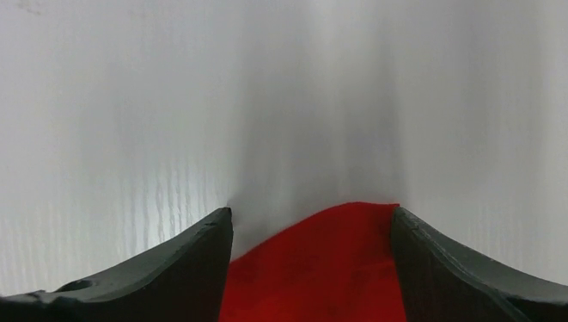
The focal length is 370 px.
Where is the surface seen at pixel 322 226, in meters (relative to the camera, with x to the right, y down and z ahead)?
(0.016, 0.026, 0.148)

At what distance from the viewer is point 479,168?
5.84 inches

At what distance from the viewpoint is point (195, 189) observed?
0.499 ft

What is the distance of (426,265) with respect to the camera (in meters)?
0.098

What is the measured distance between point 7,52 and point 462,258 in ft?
0.574

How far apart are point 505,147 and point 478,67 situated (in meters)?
0.035

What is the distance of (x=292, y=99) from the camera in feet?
0.489

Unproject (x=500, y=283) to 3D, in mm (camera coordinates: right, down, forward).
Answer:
(43, 24, 70)

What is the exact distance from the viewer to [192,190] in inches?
5.99

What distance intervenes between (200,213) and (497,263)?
0.357 ft

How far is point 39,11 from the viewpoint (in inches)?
5.90

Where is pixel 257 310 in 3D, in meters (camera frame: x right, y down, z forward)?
(-0.011, 0.061, 0.152)

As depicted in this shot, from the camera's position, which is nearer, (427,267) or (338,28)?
(427,267)

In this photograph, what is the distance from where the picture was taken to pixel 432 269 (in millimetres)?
92

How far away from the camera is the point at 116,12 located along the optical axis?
0.489 ft

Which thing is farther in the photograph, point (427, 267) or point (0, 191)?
point (0, 191)

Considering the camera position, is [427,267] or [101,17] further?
[101,17]

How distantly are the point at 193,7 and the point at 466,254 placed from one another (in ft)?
0.425

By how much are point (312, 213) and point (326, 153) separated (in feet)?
0.082

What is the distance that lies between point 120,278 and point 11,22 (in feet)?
0.406

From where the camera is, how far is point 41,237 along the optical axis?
0.509 ft
